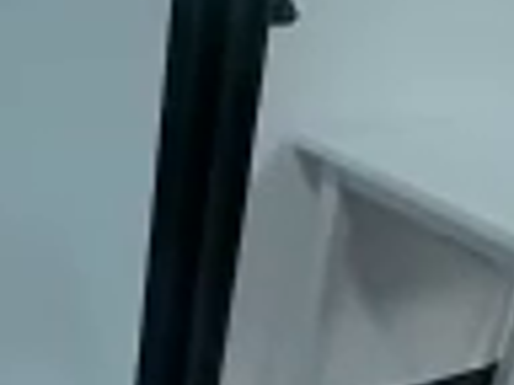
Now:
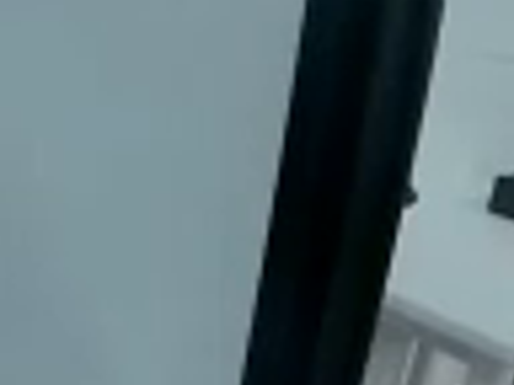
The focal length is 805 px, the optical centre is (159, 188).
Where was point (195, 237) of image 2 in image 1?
[112, 20]
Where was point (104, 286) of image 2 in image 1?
[49, 42]
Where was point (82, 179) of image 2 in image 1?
out of view
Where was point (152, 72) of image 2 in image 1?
out of view
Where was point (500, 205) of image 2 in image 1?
out of view
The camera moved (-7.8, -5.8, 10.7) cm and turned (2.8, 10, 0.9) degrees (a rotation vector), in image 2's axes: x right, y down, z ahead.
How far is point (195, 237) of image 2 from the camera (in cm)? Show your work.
In image 1: (112, 20)
Lens distortion: small
Without the rotation = (112, 20) rotated by (-2.8, -10, -0.9) degrees = (-33, 59)
Shift in x = -33 - 195 = -228 px
Pixels from centre = -33 - 159 = -192 px
Depth = (focal length * move right - pixels from centre * move ahead) / shift = (805 * (-7.8) - (-192) * 10.7) / (-228) = (-6279 - (-2054.4)) / (-228) = -4224.6 / (-228) = 18.5 cm
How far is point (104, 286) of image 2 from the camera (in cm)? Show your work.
In image 1: (49, 42)
Lens distortion: small
Without the rotation = (49, 42) rotated by (-2.8, -10, -0.9) degrees = (-100, 80)
Shift in y = 80 - 286 = -206 px
Pixels from centre = 80 - 188 = -108 px
Depth = (focal length * move down - pixels from centre * move ahead) / shift = (805 * (-5.8) - (-108) * 10.7) / (-206) = (-4669 - (-1155.6)) / (-206) = -3513.4 / (-206) = 17.1 cm
